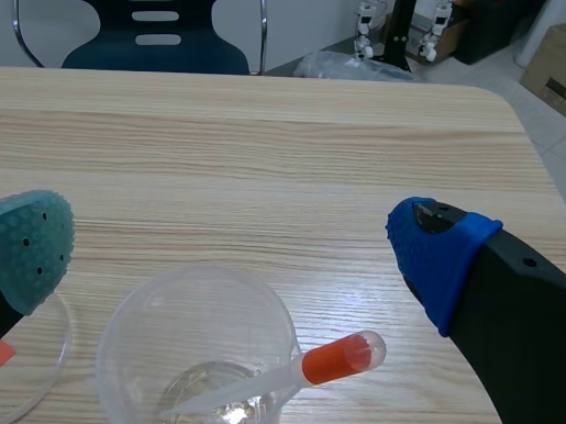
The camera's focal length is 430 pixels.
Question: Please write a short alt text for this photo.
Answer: A pipette with a red-orange band on its bulb rests in a clear plastic cup on a wood-grain table, between two gripper fingers.

Question: What's the distance to the pipette near (x=297, y=371) from the camera position (centimetres)? A rough figure will do. Leave out the unit.
Answer: 15

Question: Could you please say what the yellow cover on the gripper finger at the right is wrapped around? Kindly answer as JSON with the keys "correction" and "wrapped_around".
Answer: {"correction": "The cover on the right finger is blue, not yellow.", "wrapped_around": "the tip of a black gripper finger"}

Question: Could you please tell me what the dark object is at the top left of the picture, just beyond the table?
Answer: It is a dark chair with slots in its backrest and metal side supports.

